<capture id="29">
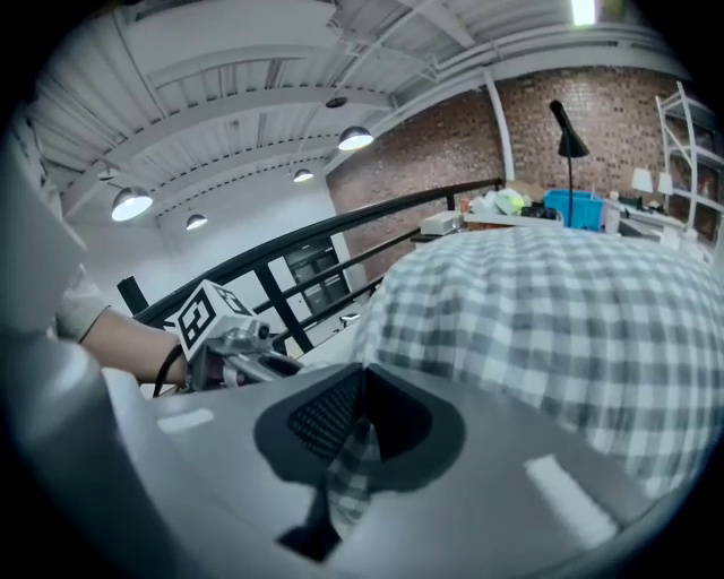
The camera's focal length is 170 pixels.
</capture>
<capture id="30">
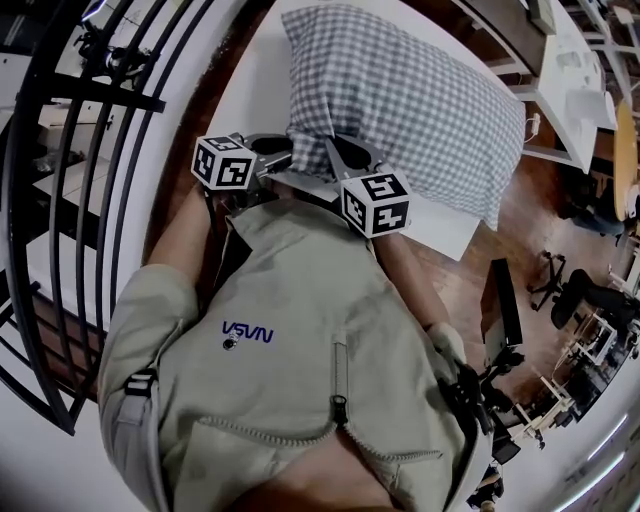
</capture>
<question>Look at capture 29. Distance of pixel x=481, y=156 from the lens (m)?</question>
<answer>1.89 m</answer>
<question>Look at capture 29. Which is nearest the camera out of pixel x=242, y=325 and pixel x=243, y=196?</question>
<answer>Pixel x=242, y=325</answer>
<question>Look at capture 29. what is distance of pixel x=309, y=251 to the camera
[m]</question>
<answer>6.46 m</answer>
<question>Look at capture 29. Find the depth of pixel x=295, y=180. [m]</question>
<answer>4.21 m</answer>
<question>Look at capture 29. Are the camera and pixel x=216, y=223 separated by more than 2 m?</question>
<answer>Yes</answer>
